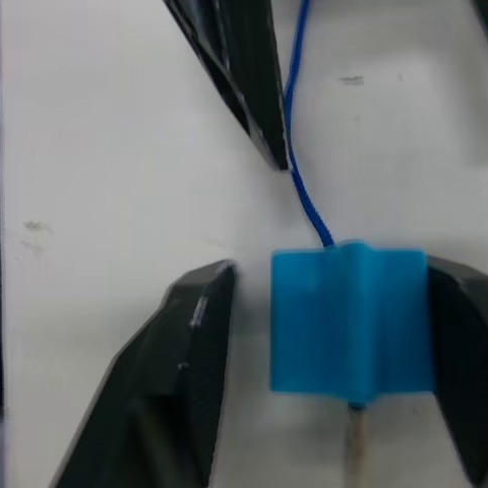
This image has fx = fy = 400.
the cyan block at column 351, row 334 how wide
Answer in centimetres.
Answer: I'd put it at 3.3 cm.
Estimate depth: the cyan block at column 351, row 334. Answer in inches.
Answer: Looks like 3.1 in.
